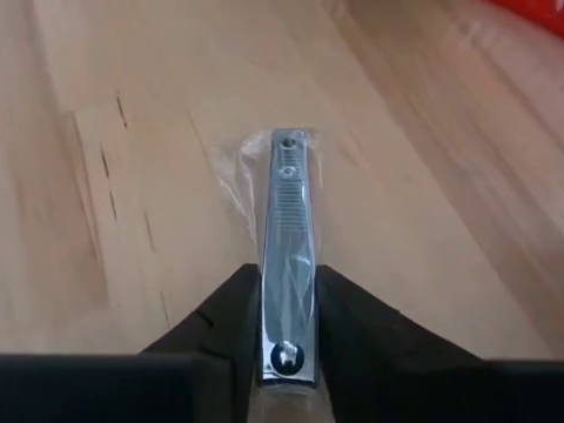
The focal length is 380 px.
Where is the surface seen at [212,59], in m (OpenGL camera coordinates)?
(-0.027, 0.057, -0.142)

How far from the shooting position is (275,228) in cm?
10.6

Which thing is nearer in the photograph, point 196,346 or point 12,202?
point 196,346

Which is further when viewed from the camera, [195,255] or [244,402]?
[195,255]

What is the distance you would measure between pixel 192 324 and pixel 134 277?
0.047 meters

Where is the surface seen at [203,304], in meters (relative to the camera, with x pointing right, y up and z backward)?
(-0.016, -0.019, -0.077)

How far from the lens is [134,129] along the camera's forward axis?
0.127m

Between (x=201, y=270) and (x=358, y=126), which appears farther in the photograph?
(x=358, y=126)

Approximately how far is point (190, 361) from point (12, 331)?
90 mm

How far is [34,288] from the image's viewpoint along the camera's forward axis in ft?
0.339

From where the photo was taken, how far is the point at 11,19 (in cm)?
14.3

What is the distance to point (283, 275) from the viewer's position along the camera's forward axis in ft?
0.323

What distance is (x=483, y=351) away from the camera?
10.8 centimetres

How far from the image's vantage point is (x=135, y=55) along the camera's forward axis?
140 millimetres

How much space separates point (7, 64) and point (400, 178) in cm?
14.8

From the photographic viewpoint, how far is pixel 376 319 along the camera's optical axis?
0.073 meters

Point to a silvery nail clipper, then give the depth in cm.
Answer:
[286, 235], 10.5 cm

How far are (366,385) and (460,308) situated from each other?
5.7 cm
